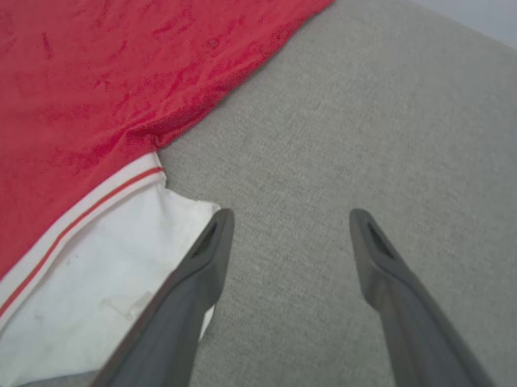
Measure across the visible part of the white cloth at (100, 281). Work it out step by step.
Physical size ≈ 12.5 cm
Endpoints: (26, 382), (169, 190)
Size in the image = √((169 - 26)² + (382 - 190)²) = 239 px
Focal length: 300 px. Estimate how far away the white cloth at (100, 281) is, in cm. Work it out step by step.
Distance = focal length · physical size / size in the image = 300 · 12.5 / 239 = 15.7 cm
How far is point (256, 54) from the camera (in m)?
0.239
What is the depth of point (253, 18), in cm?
26.4
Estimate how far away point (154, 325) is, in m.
0.067
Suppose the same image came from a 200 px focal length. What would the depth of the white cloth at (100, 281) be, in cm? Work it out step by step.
Distance = focal length · physical size / size in the image = 200 · 12.5 / 239 = 10.5 cm
